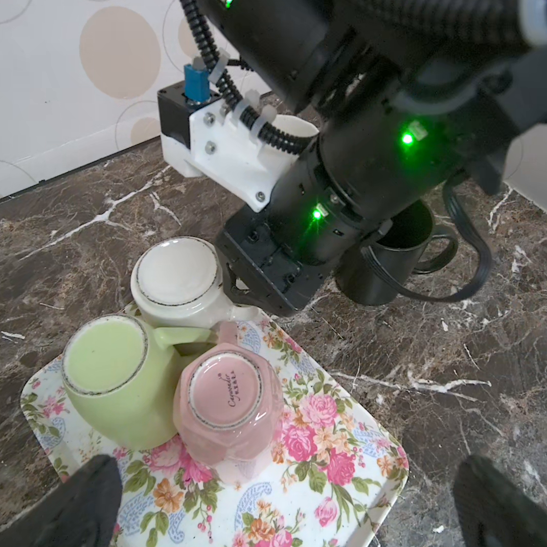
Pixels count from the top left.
After mirroring the image horizontally, which of the two has the larger x coordinate, the pink mug at (228, 404) or the green mug at (122, 362)?
A) the pink mug
B) the green mug
B
Sorting the green mug at (122, 362) and the black mug at (422, 230) by pixel row counted from the top, smallest first, which ends up first in the list: the black mug at (422, 230) or the green mug at (122, 362)?
A) the green mug
B) the black mug
B
Which way should the camera pan to push the black mug at (422, 230) out of the frame as quickly as possible: right or left?
A) right
B) left
B
If objects in the photo were listed from top to bottom, which of the green mug at (122, 362) or the white mug at (177, 274) would come earlier?
A) the green mug
B) the white mug
B
To keep a tool well away from the black mug at (422, 230), on which side of the green mug at (122, 362) should it wait, left or right in the image?
A) right
B) left
B
